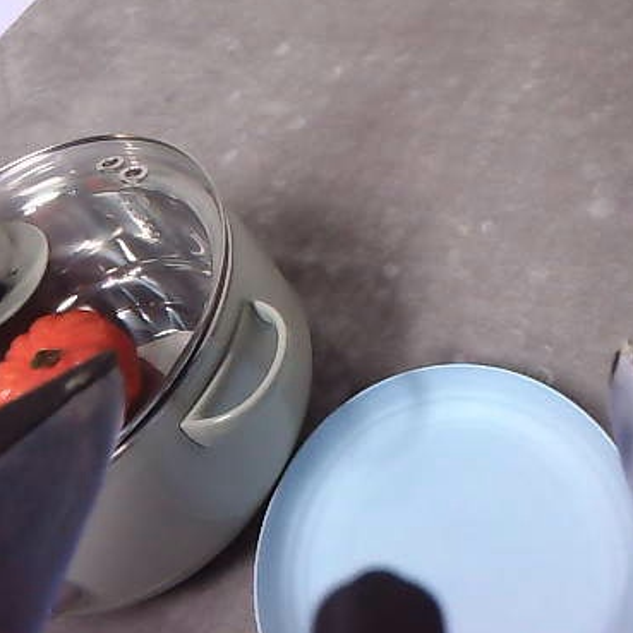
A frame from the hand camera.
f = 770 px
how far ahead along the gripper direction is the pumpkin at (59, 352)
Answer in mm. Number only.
265
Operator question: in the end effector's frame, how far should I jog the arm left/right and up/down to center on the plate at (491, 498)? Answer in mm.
67 right / 214 down
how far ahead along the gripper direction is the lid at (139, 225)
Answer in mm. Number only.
357
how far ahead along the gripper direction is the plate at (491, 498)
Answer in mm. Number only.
215
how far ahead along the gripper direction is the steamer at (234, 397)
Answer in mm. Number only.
207
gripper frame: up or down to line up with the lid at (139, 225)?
down
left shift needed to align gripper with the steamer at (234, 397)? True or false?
True
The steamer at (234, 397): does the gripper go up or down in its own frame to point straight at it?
down
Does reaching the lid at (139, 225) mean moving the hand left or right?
left
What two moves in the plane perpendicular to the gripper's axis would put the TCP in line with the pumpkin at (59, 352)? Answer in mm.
173 left / 154 down
